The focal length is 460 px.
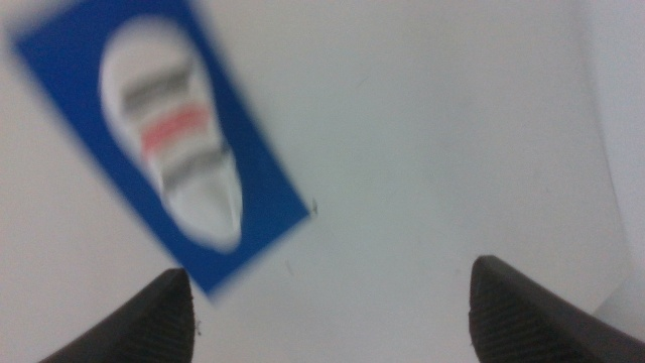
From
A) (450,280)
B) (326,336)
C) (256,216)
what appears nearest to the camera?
(256,216)

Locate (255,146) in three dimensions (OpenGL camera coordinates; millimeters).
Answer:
(-50, 26, -316)

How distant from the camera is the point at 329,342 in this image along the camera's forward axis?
39.8 centimetres

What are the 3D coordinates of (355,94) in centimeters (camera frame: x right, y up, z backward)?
(2.1, 6.7, -33.9)

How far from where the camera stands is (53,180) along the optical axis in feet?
0.877

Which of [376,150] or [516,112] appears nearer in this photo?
[376,150]

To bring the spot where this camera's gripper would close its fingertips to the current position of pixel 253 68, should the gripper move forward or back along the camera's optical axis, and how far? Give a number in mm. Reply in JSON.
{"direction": "forward", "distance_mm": 179}

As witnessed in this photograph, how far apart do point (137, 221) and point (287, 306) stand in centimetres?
13.7

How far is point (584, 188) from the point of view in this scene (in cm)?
50.6

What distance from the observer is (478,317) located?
117mm

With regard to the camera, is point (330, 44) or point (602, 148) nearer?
point (330, 44)

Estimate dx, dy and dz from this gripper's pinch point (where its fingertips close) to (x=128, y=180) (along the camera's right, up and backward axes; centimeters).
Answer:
(-12.8, 3.0, -16.6)

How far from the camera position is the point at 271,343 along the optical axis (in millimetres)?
370

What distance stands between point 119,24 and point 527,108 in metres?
0.349

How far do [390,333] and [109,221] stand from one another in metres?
0.269

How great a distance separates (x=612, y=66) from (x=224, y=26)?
361mm

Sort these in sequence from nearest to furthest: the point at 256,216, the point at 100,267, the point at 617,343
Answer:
the point at 617,343 < the point at 100,267 < the point at 256,216

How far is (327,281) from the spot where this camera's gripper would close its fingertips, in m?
0.265

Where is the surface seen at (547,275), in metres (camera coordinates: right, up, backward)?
(0.250, -0.105, -0.521)

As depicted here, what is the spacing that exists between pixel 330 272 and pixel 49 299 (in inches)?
7.79

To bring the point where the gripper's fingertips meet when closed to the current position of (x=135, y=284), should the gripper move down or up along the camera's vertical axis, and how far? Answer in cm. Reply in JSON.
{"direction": "down", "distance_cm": 3.9}

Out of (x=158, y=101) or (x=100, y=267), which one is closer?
(x=158, y=101)

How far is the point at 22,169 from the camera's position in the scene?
259 millimetres

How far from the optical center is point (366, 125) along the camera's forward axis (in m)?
0.351

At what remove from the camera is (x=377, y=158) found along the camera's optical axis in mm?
365

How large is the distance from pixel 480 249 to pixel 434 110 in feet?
0.530

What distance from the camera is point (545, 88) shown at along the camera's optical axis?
43.1cm
